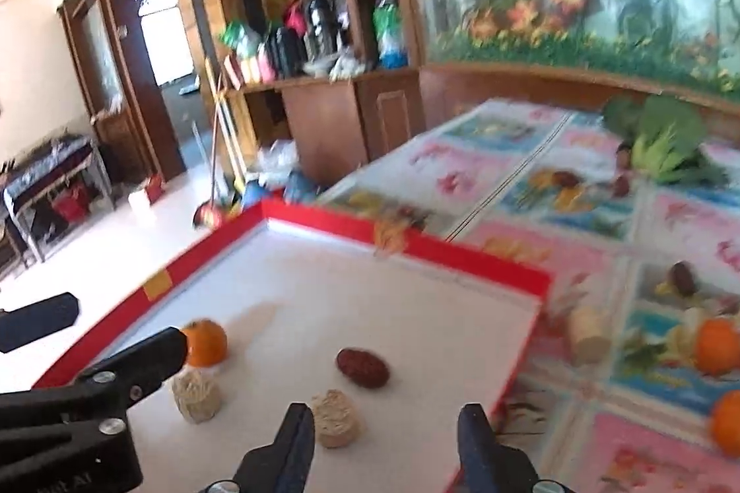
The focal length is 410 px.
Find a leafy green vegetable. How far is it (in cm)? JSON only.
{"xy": [664, 138], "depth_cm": 34.2}
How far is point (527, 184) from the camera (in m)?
0.394
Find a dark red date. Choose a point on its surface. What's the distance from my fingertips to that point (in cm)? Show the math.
Where the fingertips would meet: at (389, 419), depth ~ 12.9 cm
Dark red date: at (362, 368), depth ~ 21.3 cm
Forward = object depth - fingertip depth = 21.3 - 12.9 = 8.4 cm
Right of the fingertips ~ -1.4 cm
Down from the fingertips ~ -0.5 cm
Distance = sqrt(forward**2 + right**2 + down**2) = sqrt(8.4**2 + (-1.4)**2 + (-0.5)**2) = 8.5 cm
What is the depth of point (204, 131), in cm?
373.2
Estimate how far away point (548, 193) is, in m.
0.376
